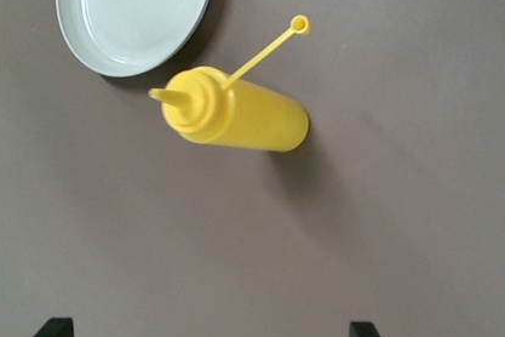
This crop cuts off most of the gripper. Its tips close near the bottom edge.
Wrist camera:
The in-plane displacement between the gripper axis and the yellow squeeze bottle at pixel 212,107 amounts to 0.01 meters left and 0.08 meters up.
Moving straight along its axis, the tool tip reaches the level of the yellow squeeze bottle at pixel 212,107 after 0.12 meters.
